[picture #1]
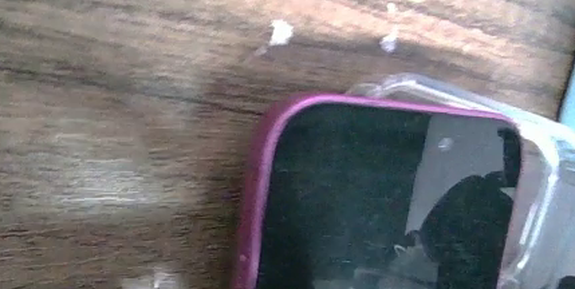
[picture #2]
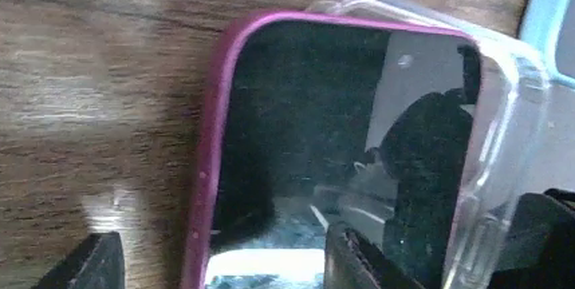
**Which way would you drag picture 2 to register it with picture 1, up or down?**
down

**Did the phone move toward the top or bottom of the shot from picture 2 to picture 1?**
bottom

